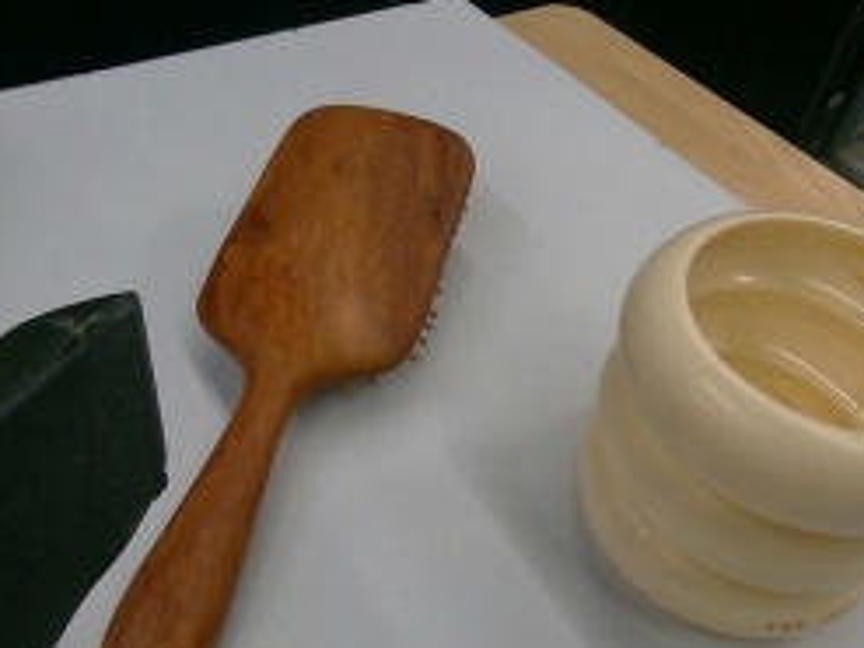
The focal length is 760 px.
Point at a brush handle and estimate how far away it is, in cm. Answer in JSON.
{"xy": [162, 635], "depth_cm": 20.9}
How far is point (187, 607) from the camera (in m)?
0.214
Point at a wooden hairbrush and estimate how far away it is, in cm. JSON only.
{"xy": [327, 271], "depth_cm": 27.3}
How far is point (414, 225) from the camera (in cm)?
29.2
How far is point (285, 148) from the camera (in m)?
0.315
